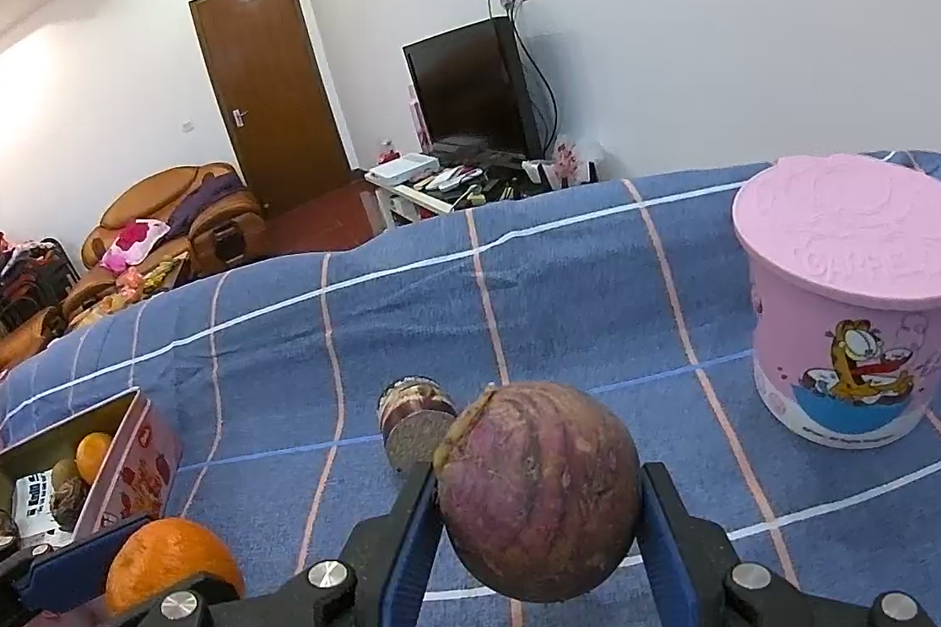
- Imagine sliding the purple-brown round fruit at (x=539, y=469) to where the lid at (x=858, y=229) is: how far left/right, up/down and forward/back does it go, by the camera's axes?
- 109 millimetres right, 61 millimetres up, 54 millimetres forward
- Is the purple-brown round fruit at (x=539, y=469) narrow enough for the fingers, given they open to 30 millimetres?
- no
